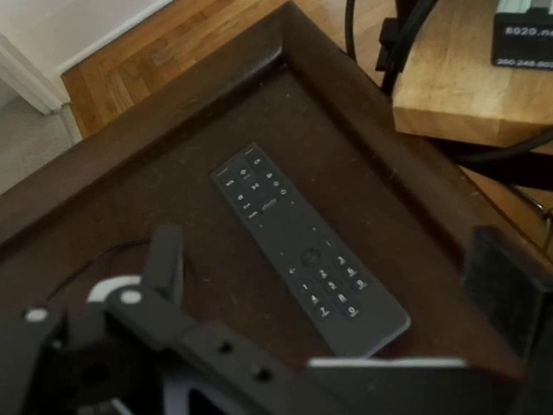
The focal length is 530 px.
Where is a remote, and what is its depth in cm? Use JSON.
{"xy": [358, 317], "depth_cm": 30.0}
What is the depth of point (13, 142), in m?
1.59
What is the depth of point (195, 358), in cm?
8.8
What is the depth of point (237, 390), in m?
0.08
